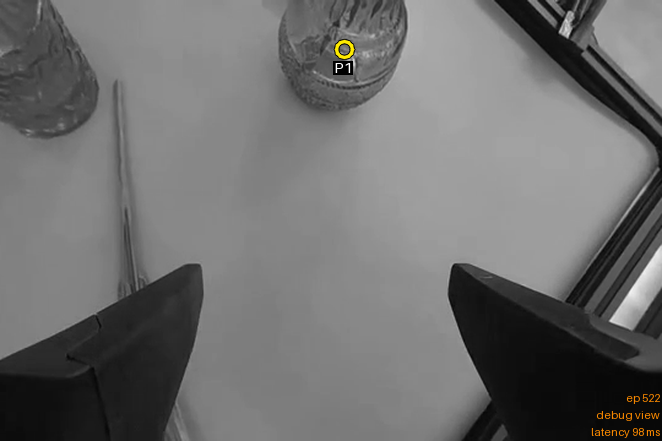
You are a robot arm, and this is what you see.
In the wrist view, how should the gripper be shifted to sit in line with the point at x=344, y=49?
right: 0.5 in; up: 2.6 in
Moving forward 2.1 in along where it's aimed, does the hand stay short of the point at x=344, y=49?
yep
